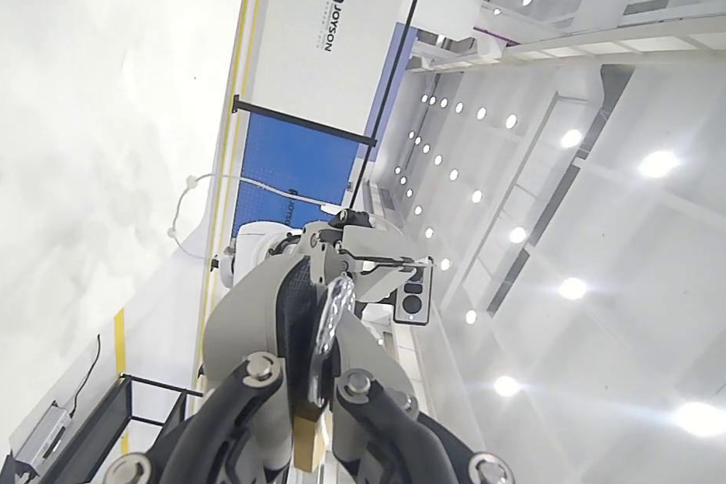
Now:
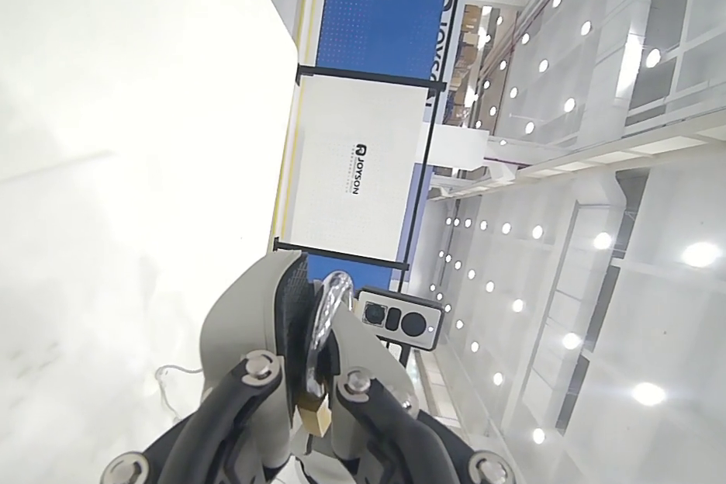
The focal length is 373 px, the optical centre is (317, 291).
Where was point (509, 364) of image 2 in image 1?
[457, 252]
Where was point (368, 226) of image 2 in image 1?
[339, 92]
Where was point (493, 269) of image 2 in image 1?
[460, 156]
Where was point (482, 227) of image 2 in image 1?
[458, 109]
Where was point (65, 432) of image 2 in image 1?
[17, 259]
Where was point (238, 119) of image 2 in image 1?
out of view
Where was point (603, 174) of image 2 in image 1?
[589, 65]
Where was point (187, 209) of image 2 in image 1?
[132, 27]
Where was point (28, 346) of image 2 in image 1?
out of view
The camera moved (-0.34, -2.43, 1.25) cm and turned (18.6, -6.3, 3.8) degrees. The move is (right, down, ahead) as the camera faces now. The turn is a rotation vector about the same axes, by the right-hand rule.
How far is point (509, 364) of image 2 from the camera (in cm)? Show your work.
Match in image 1: (457, 252)
Lens distortion: small
Corrected for the turn = (457, 252) rotated by (-18.6, 6.3, -3.8) degrees = (510, 364)
Shift in x = 510 - 509 = 1 px, too small to triangulate
Depth ≈ 606.4 cm
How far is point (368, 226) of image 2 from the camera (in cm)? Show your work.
Match in image 1: (339, 92)
Lens distortion: small
Corrected for the turn = (339, 92) rotated by (-18.6, 6.3, -3.8) degrees = (368, 225)
Shift in y = 225 - 226 = -1 px, too small to triangulate
Depth ≈ 308.9 cm
